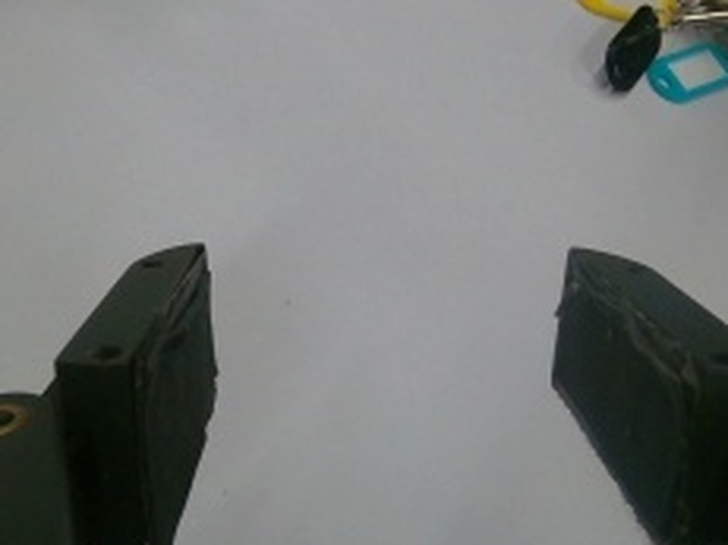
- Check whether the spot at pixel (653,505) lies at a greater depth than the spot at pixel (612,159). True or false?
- False
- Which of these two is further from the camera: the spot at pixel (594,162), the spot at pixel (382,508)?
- Of the spot at pixel (594,162) and the spot at pixel (382,508), the camera is farther from the spot at pixel (594,162).
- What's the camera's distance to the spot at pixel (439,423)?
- The z-distance from the camera to the spot at pixel (439,423) is 19.7 cm.
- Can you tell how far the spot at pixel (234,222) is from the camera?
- The image puts the spot at pixel (234,222) at a depth of 20.7 cm.
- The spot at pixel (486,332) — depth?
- The distance between the lens and the spot at pixel (486,332) is 21.4 cm.
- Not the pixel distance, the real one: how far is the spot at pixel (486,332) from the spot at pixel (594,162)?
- A string stretched from the spot at pixel (486,332) to the spot at pixel (594,162) would measure 8.7 cm.
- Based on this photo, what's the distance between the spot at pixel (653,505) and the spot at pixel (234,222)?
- The distance of the spot at pixel (653,505) from the spot at pixel (234,222) is about 15.2 cm.
